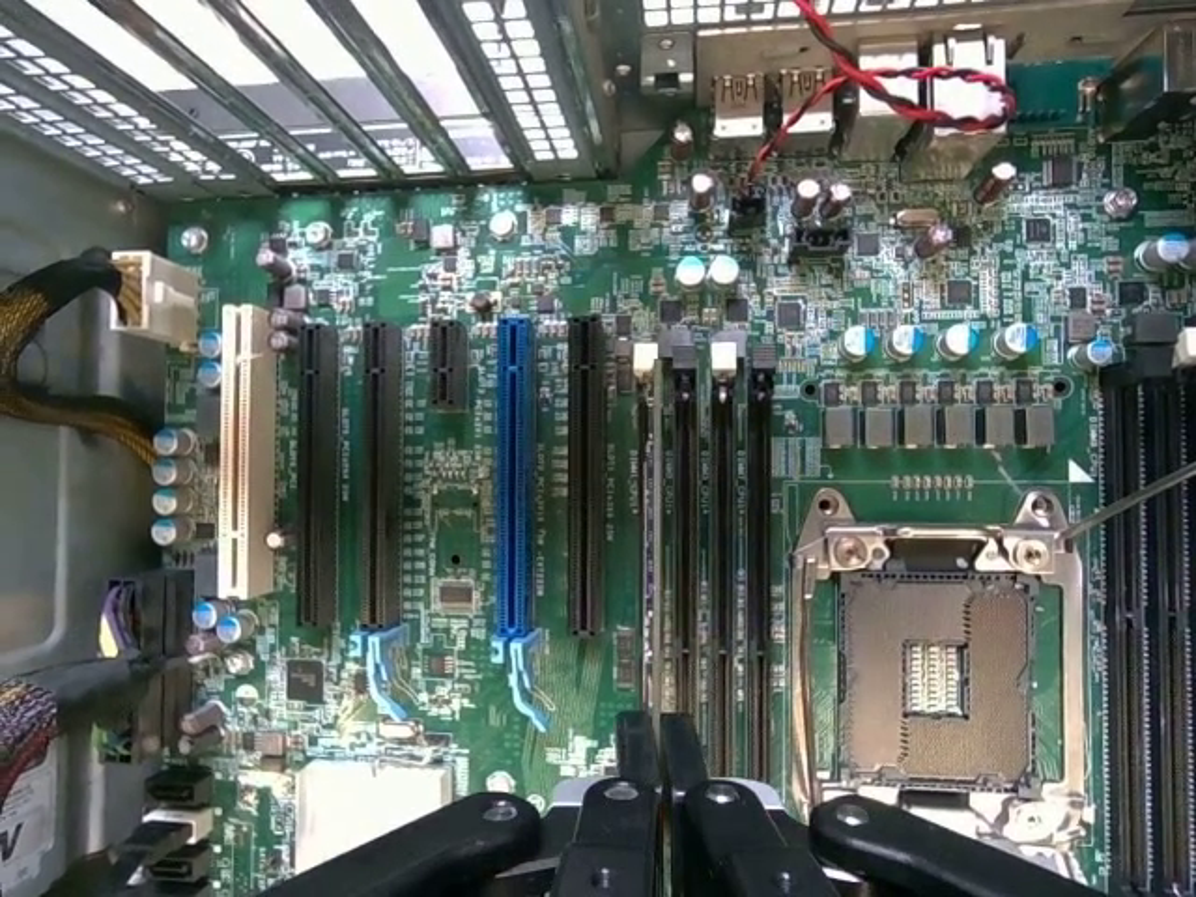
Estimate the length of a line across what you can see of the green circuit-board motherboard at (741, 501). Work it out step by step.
True size ~ 23.8 cm
Endpoints: (270, 507), (1100, 498)
Size in pixels = sqrt((1100 - 270)**2 + (507 - 498)**2) = 830 px
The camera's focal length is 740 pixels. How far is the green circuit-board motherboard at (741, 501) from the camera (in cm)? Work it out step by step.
Distance from the camera = focal length * true size / size in pixels = 740 * 23.8 / 830 = 21.2 cm
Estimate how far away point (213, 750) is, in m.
0.227
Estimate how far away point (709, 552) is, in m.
0.208
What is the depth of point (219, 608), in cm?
22.1
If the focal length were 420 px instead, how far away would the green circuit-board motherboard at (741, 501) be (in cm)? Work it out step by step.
Distance from the camera = focal length * true size / size in pixels = 420 * 23.8 / 830 = 12.0 cm
